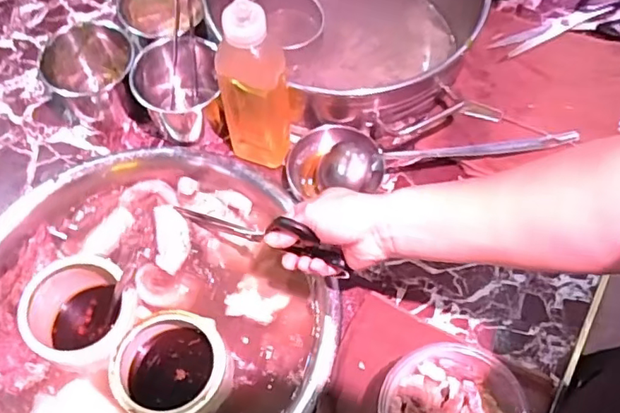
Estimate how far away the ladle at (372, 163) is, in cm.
67.7
